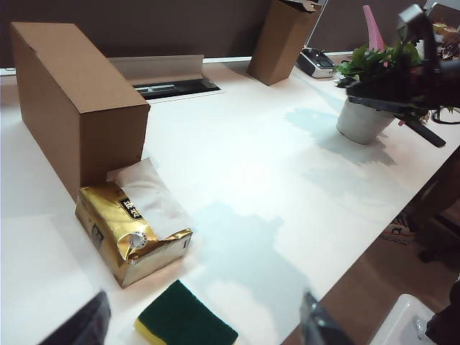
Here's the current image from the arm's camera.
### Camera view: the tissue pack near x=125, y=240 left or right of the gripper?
left

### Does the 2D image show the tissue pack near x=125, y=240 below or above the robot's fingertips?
above

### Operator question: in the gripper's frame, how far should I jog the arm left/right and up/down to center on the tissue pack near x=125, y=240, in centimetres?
13.0 left, then 18.8 down

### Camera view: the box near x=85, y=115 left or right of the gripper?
left

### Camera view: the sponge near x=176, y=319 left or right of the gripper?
left

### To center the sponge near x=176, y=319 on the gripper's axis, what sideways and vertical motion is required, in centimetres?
6.2 left, then 25.4 down

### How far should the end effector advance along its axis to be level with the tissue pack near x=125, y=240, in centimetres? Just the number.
24.7

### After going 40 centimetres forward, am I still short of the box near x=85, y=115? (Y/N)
N

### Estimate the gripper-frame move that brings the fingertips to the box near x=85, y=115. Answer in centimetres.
16.8 left, then 4.5 down, then 29.7 forward

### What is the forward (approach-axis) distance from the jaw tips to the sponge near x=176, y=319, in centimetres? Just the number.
18.6

